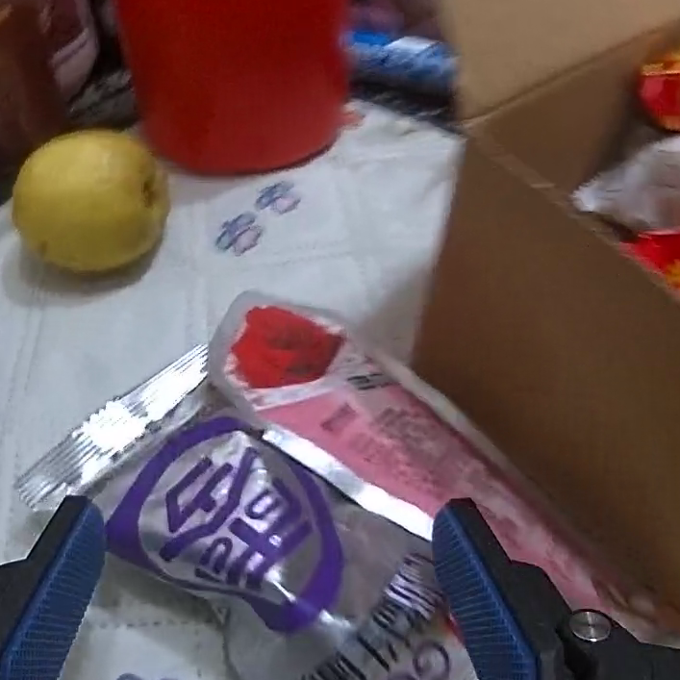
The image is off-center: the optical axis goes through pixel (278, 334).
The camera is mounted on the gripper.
(1) Tell me the coordinates of the purple logo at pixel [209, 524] in the camera's frame of reference, where the axes are x right, y down, z forward, in cm.
Solution: (-1.2, 3.7, 11.9)
(2) Assuming the axes x right, y down, z forward, what is the location of the pink packet in cm relative to the camera?
Solution: (1.6, 1.5, 15.3)
